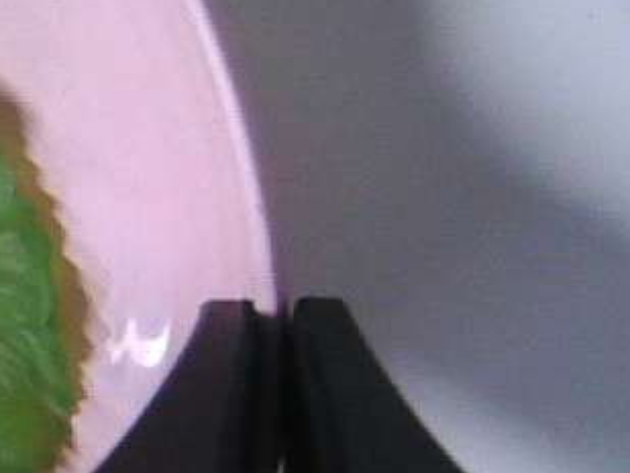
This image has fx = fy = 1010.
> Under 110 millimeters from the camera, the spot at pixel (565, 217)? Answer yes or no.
No.
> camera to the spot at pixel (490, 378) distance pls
206 millimeters.
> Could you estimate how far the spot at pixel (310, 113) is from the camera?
206 millimeters.
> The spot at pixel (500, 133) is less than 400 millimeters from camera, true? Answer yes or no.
Yes.
